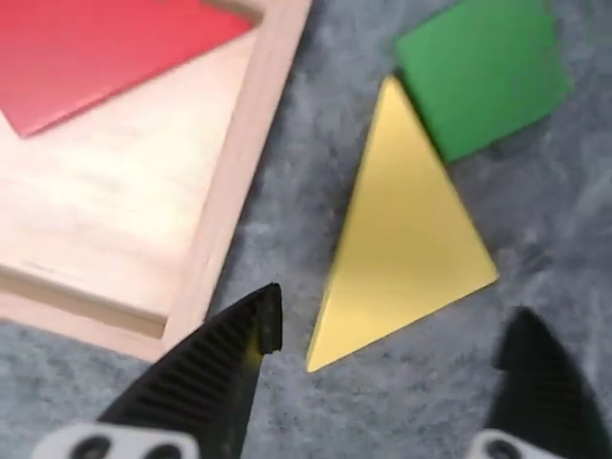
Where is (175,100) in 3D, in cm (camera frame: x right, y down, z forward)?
(-3.7, -3.6, 12.8)

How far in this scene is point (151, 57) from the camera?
0.120m

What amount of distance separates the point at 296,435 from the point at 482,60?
0.475 feet

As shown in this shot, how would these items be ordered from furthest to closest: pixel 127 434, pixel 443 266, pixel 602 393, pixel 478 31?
1. pixel 602 393
2. pixel 443 266
3. pixel 478 31
4. pixel 127 434

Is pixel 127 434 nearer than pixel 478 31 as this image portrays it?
Yes

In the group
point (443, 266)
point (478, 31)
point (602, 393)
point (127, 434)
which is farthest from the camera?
point (602, 393)

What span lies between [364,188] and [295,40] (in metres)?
0.046

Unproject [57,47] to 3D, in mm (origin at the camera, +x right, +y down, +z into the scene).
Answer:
(-67, -49, 119)

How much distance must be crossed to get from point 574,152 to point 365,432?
12.3 centimetres

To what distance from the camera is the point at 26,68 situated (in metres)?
0.121

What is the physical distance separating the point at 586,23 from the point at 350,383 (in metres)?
0.136

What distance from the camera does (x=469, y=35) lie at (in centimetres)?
11.5

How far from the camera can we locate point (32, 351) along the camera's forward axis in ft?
0.520

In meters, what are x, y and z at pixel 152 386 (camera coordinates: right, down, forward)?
(-0.029, 0.032, 0.086)

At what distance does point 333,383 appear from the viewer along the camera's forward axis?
0.161m

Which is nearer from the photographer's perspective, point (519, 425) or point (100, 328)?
point (519, 425)

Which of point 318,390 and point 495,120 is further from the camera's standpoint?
point 318,390

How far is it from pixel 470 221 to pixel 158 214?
3.95 inches

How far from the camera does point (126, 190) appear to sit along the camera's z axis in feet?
0.449

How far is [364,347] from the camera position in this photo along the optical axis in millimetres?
156

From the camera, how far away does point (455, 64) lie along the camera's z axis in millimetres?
117

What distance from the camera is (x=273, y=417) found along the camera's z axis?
166mm

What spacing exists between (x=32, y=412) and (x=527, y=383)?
173mm
